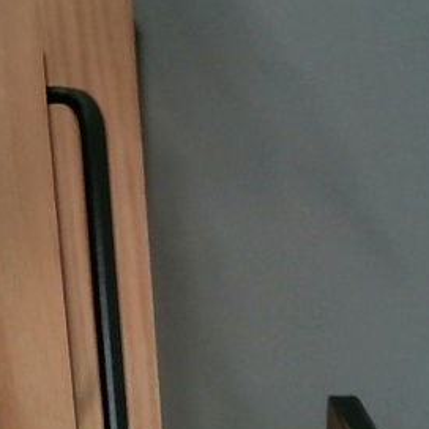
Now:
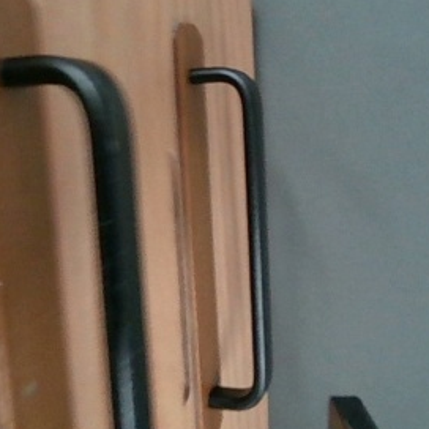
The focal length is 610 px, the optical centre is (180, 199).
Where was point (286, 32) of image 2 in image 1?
[168, 46]
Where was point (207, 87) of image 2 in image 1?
[57, 107]
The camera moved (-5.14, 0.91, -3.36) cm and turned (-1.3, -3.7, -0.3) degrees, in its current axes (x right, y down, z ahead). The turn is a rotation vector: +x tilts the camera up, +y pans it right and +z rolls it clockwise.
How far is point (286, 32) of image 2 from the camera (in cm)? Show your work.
Same point in image 1: (168, 46)
Lens distortion: small
Without the rotation = (168, 46) rotated by (1.3, 3.7, 0.3) degrees = (208, 31)
Shift in x = 208 - 286 = -78 px
Pixels from centre = 208 - 180 = 28 px
Depth = (focal length * move right - pixels from centre * move ahead) / shift = (610 * (-5.14) - 28 * (-3.36)) / (-78) = (-3135.4 - (-94.08)) / (-78) = -3041.32 / (-78) = 39.0 cm
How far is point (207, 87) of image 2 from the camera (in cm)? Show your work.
Same point in image 1: (57, 107)
Lens distortion: small
Without the rotation = (57, 107) rotated by (1.3, 3.7, 0.3) degrees = (98, 93)
Shift in x = 98 - 207 = -109 px
Pixels from centre = 98 - 180 = -82 px
Depth = (focal length * move right - pixels from centre * move ahead) / shift = (610 * (-5.14) - (-82) * (-3.36)) / (-109) = (-3135.4 - 275.52) / (-109) = -3410.92 / (-109) = 31.3 cm
